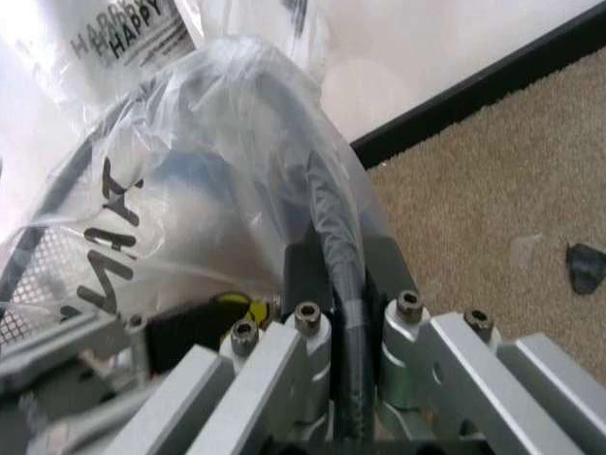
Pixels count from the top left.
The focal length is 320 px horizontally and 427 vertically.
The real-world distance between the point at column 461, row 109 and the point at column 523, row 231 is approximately 152 millimetres.
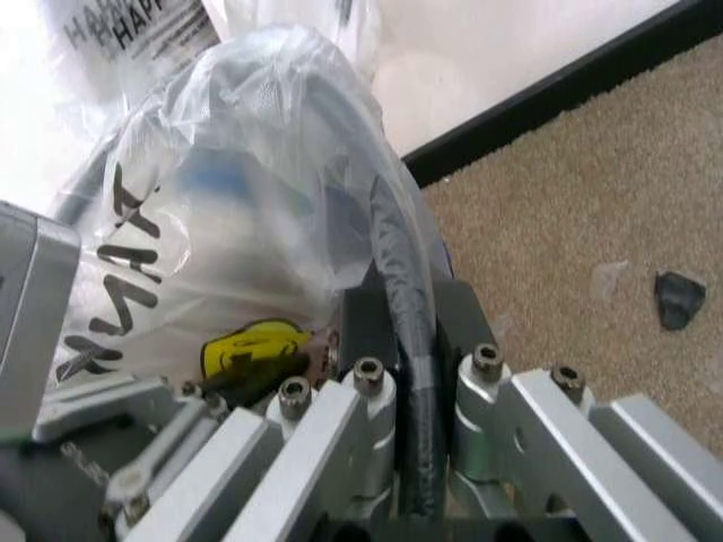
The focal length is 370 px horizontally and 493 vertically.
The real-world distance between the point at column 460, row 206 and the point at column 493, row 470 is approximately 394 millimetres.
